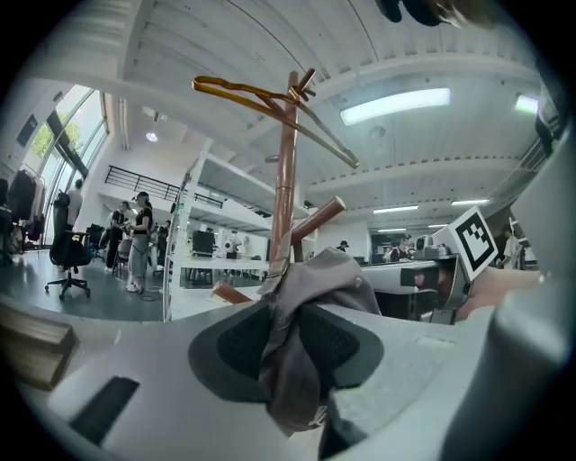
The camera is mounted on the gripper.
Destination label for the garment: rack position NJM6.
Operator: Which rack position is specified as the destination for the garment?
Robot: The garment should go to rack position NJM6.
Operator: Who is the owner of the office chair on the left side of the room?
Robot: The photo cannot show that.
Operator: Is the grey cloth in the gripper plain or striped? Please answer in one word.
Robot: Plain
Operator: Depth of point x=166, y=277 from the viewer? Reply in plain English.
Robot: 1.06 meters, roughly.
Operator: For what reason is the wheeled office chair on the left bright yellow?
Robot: It is black, not yellow.
